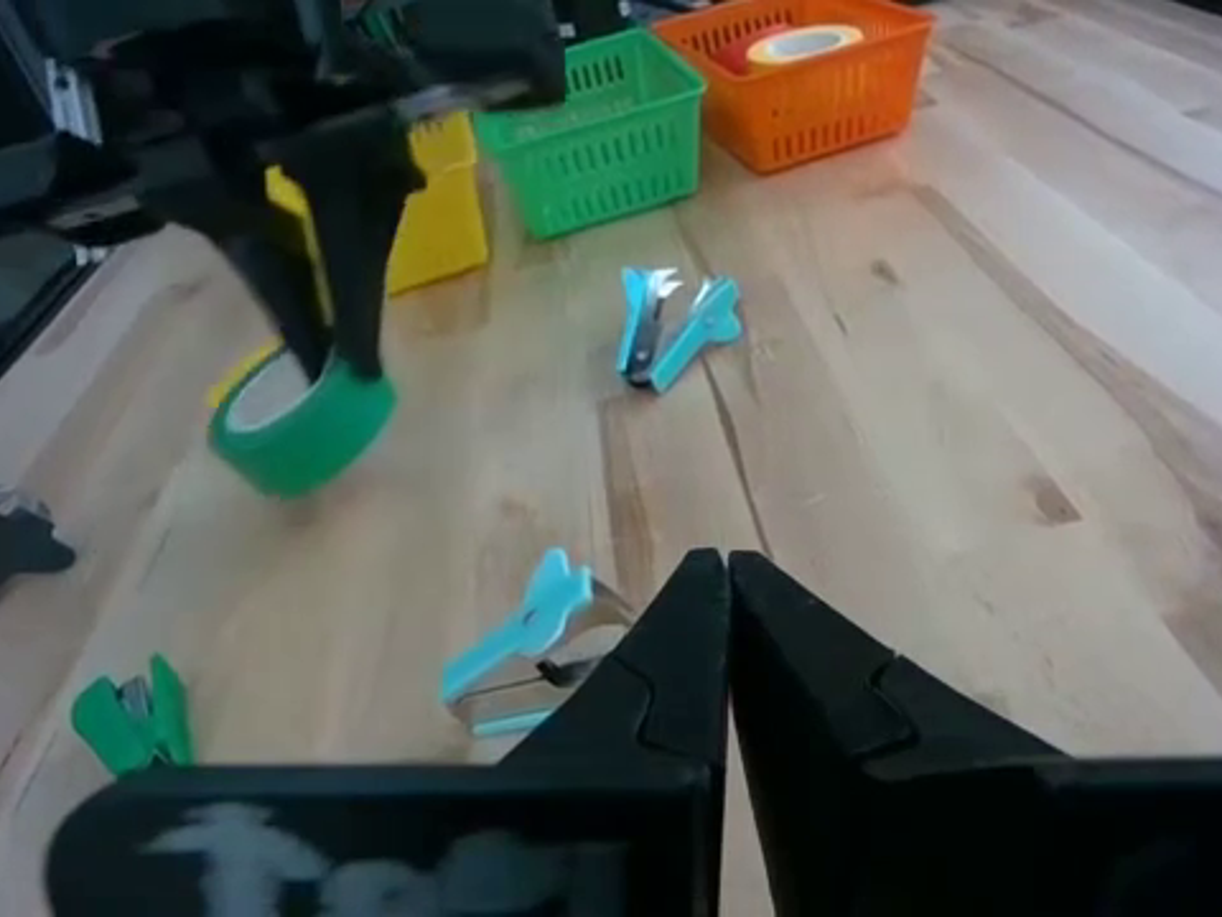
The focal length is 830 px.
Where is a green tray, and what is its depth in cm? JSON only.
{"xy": [596, 156], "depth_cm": 40.1}
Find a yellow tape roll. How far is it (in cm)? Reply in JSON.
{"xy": [805, 42], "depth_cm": 43.3}
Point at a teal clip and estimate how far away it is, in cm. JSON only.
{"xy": [510, 678], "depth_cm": 19.3}
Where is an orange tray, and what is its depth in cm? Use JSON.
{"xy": [815, 105], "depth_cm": 41.3}
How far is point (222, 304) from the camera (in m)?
0.45
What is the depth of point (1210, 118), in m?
0.39
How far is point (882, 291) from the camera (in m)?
0.33
